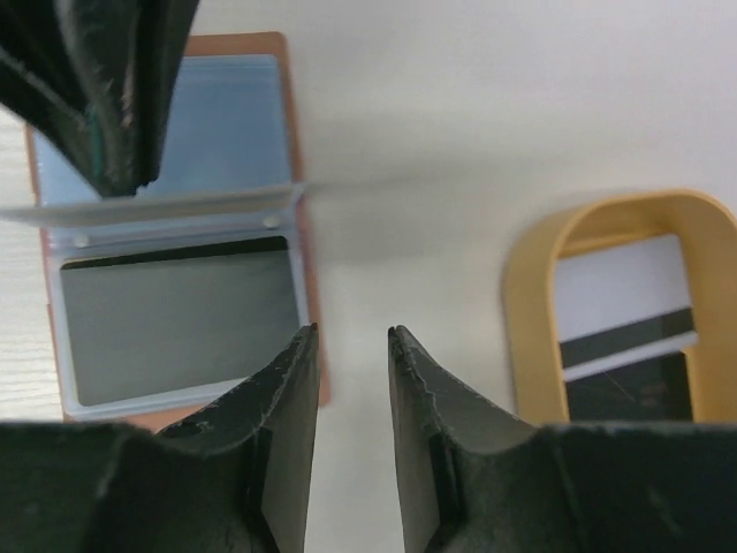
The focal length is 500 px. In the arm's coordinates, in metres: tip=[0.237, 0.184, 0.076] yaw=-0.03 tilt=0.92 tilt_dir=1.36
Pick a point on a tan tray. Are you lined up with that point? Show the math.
Tan tray: at (519, 311)
Spot straight below the gripper: (318, 319)
Gap right in the picture ≈ 0.087 m
Gap up in the picture ≈ 0.004 m
Picture right, in the arm's axes = (cos(yaw), sin(yaw)) = (cos(-0.03), sin(-0.03)) = (1.000, -0.030)
Picture up, in the arm's axes = (-sin(yaw), cos(yaw)) = (0.030, 1.000)
Move = gap right × picture right + gap up × picture up = 0.087 × (1.000, -0.030) + 0.004 × (0.030, 1.000) = (0.087, 0.001) m
Target = tip + move = (0.237, 0.184) + (0.087, 0.001) = (0.324, 0.185) m
Distance to move = √(0.087² + 0.001²) = 0.087 m
Lined up (within 0.02 m)? 0.087 ≥ 0.02, so no
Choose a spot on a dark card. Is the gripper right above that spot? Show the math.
Dark card: at (172, 317)
Spot straight below the gripper: (318, 319)
Gap right in the picture ≈ -0.058 m
Gap up in the picture ≈ 0.002 m
Picture right, in the arm's axes = (cos(yaw), sin(yaw)) = (cos(-0.03), sin(-0.03)) = (1.000, -0.030)
Picture up, in the arm's axes = (-sin(yaw), cos(yaw)) = (0.030, 1.000)
Move = gap right × picture right + gap up × picture up = -0.058 × (1.000, -0.030) + 0.002 × (0.030, 1.000) = (-0.058, 0.004) m
Target = tip + move = (0.237, 0.184) + (-0.058, 0.004) = (0.179, 0.188) m
Distance to move = √((-0.058)² + 0.004²) = 0.058 m
Lined up (within 0.02 m)? 0.058 ≥ 0.02, so no
